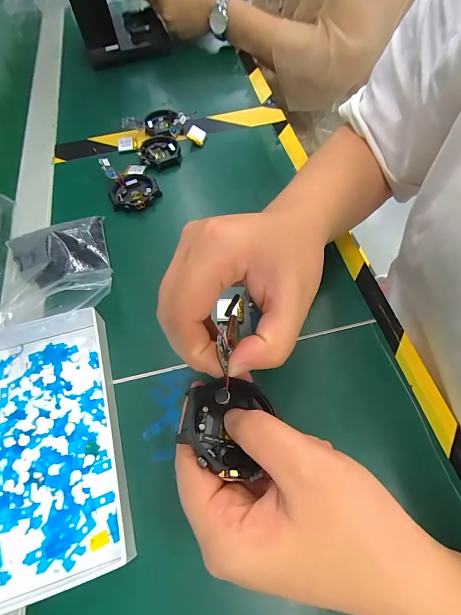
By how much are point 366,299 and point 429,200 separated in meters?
0.091

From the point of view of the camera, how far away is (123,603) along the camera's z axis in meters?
0.190

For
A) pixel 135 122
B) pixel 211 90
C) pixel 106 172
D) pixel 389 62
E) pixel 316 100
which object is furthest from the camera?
pixel 316 100

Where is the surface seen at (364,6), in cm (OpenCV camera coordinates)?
(17.5, -39.2, 41.2)

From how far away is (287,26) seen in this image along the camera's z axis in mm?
451

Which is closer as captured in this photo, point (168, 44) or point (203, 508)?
point (203, 508)

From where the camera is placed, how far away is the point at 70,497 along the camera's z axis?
8.37 inches

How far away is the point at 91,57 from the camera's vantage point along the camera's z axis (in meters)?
0.485

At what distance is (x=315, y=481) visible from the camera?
124 millimetres

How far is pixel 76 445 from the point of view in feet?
0.748

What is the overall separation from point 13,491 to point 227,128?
42.9 centimetres

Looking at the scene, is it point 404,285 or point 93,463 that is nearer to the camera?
point 93,463

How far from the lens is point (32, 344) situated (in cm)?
26.6

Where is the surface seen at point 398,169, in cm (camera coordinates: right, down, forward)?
(13.9, -11.4, 26.1)

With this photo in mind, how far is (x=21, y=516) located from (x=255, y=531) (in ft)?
0.575

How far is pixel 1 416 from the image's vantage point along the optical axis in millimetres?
236

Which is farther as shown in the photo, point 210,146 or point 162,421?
point 210,146

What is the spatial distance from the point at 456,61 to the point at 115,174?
0.310 metres

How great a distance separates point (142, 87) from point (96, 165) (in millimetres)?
247

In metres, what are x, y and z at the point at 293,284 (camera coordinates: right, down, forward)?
(0.031, -0.011, 0.156)

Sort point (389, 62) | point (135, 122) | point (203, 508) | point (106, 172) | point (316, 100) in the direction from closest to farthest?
point (203, 508), point (389, 62), point (106, 172), point (135, 122), point (316, 100)

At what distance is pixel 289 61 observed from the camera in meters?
0.474

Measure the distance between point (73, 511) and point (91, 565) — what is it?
33 millimetres
